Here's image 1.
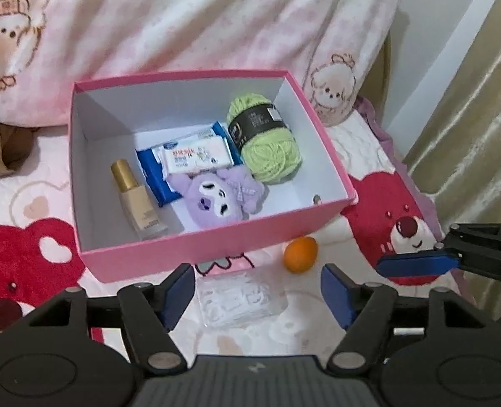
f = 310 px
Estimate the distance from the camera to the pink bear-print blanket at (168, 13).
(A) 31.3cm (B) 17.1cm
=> A
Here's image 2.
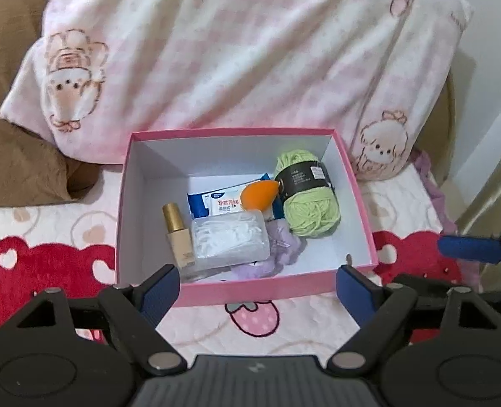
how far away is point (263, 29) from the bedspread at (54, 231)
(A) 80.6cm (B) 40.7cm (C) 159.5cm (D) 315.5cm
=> B
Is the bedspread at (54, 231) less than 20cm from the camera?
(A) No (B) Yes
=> A
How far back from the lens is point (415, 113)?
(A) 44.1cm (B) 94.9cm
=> A
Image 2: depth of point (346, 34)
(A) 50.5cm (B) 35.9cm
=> B
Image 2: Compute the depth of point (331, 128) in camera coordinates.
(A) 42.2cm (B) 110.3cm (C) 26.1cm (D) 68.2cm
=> A
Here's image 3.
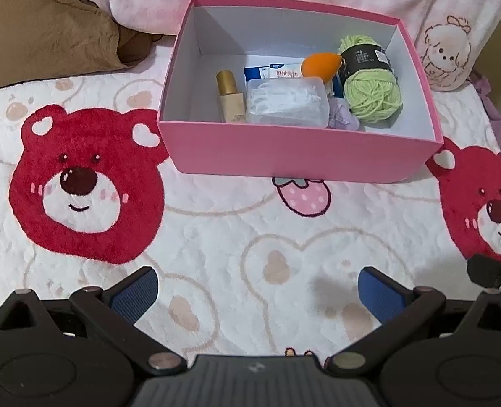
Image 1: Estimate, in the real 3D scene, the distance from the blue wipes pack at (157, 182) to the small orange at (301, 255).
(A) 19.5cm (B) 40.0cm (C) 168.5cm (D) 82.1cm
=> A
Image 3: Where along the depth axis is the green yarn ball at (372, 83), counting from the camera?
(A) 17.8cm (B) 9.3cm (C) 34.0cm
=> C
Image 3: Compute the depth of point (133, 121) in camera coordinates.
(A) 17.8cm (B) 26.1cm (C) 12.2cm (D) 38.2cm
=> D
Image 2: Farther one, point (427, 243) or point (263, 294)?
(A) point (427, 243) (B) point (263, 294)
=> A
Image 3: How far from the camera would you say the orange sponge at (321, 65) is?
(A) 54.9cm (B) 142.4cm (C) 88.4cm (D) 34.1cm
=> D
